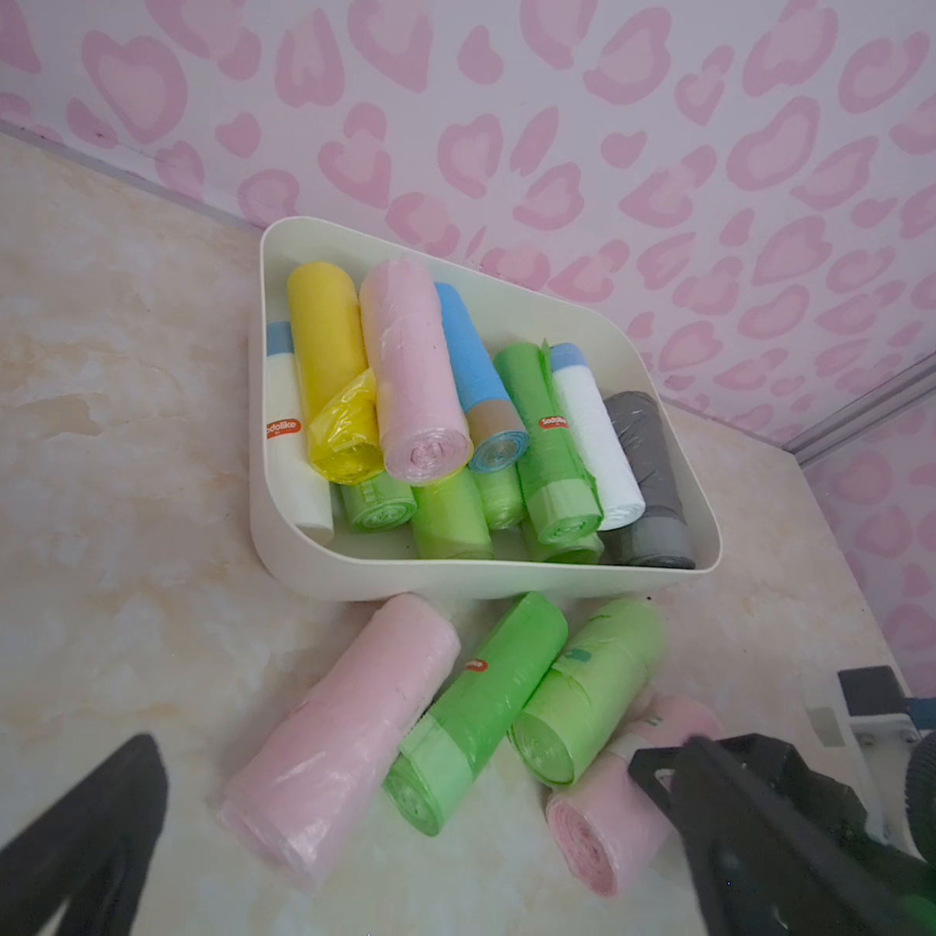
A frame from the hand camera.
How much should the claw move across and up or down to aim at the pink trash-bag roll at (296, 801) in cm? 5.2 left, then 13.3 down
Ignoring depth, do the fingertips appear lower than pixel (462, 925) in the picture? No
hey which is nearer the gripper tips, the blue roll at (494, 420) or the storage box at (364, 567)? storage box
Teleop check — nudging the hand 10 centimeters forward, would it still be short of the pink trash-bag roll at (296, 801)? No
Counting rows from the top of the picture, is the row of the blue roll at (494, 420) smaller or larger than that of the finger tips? Smaller
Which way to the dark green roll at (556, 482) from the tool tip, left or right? right
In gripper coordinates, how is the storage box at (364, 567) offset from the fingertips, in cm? 2.7 left, then 7.4 down, then 15.2 forward
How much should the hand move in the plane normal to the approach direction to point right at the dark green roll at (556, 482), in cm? 9.3 right, then 8.1 down
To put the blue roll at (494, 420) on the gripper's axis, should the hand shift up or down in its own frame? down
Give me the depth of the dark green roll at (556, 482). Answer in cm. 35.3
